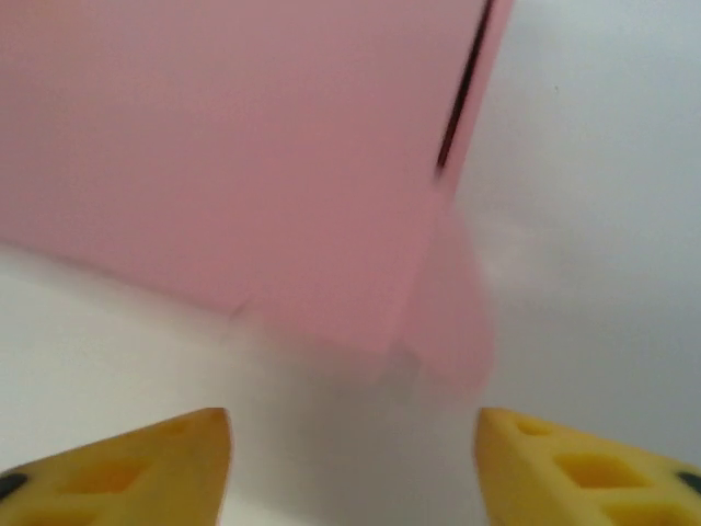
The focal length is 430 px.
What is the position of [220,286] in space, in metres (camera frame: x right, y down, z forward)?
(-0.043, 0.008, 0.139)

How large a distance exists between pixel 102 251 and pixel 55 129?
0.058 metres

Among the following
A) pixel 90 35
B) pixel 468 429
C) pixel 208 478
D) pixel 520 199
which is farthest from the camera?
pixel 90 35

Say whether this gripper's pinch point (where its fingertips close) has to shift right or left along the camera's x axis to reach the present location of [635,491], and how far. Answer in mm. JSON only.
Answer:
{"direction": "right", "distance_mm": 39}

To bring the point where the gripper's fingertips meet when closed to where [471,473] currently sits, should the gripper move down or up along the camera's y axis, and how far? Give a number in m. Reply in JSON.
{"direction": "down", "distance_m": 0.022}

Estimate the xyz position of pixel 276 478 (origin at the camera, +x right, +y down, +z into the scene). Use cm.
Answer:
(-2.1, 6.1, 11.9)

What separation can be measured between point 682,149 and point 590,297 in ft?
0.206

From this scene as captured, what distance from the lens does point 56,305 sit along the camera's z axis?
14.1 cm

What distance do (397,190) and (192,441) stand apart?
0.327 ft

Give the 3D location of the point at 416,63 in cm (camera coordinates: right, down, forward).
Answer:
(2.4, -7.5, 16.0)

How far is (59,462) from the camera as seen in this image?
0.219 feet

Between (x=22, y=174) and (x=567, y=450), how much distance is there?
0.633 feet

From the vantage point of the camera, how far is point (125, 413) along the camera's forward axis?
0.128 meters

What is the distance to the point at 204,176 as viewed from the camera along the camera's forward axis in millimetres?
152

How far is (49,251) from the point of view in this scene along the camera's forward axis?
0.484ft

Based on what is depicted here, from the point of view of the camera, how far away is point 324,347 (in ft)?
0.428

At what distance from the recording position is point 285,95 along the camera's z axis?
0.160 m

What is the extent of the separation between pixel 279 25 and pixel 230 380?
0.137 meters

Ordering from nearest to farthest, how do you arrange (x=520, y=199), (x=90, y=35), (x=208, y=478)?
(x=208, y=478)
(x=520, y=199)
(x=90, y=35)

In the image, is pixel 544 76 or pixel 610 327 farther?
pixel 544 76

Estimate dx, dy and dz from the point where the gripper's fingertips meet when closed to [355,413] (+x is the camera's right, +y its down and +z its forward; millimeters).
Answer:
(0, 8, 30)

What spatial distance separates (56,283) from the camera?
0.472 feet

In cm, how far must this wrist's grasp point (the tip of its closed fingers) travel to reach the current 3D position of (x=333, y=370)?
3.5

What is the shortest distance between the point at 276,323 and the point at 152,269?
47 millimetres

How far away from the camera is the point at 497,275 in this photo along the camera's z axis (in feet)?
0.438

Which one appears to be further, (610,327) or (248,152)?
(248,152)
